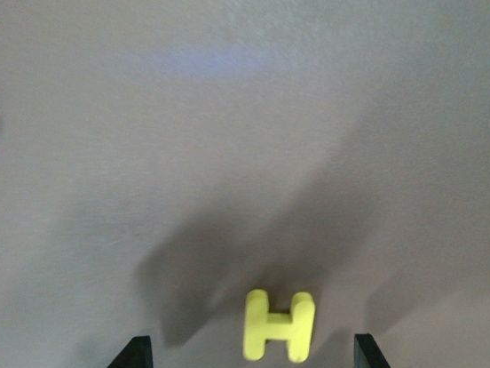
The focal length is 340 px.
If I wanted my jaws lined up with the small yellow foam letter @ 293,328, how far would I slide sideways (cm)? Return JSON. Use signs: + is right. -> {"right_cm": 1.8}
